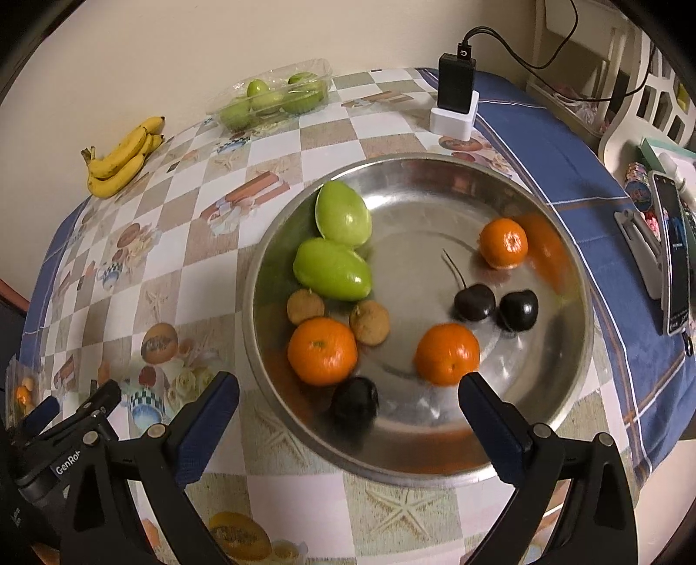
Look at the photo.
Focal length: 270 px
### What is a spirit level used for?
A spirit level is used to check whether a surface is perfectly horizontal or vertical.

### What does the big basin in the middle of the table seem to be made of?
Shiny metal

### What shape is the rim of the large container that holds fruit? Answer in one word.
Round

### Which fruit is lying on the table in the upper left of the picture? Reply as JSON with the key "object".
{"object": "bananas"}

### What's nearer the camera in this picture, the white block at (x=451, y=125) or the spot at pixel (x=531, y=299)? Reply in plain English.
Closer: the spot at pixel (x=531, y=299)

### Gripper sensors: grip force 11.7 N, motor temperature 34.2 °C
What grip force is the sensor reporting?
11.7 N

